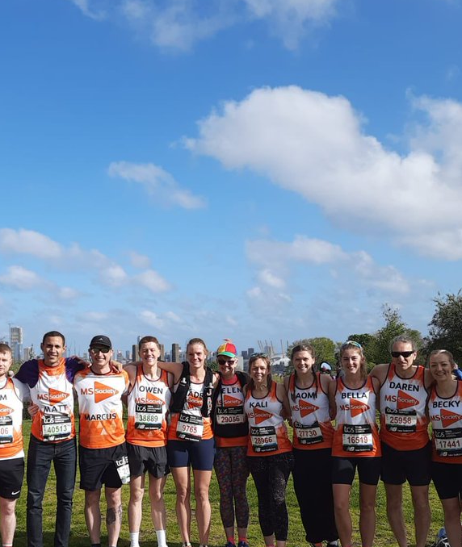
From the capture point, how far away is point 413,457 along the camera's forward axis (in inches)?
250

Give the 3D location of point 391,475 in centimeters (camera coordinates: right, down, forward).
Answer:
(145, 186, 643)

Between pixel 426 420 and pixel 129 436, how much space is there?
2.75 metres

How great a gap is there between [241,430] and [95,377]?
4.92ft

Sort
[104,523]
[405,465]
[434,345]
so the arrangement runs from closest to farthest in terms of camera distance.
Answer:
[405,465] < [104,523] < [434,345]

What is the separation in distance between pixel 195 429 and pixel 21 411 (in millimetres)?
1642

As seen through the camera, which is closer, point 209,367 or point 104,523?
point 209,367

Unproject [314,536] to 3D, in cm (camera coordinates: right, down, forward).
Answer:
(79, 253, 666)

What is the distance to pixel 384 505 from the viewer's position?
959 cm

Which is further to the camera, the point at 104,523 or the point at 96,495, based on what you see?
the point at 104,523

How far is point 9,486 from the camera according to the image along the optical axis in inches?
238

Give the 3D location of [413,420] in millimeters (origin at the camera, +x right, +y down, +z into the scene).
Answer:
(1630, 1334, 6350)

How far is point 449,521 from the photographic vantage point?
6.44 meters

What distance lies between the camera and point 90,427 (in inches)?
251

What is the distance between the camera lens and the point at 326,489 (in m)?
6.59

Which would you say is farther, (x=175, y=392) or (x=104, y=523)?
(x=104, y=523)

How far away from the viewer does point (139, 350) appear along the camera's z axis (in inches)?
259

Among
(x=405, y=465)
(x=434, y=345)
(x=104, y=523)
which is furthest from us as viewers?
(x=434, y=345)

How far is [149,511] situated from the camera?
8.82 m

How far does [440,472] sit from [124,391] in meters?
2.98

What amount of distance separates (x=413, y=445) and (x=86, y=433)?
300 cm

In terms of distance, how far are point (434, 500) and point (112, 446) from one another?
213 inches

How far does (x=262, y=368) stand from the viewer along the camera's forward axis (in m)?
6.69
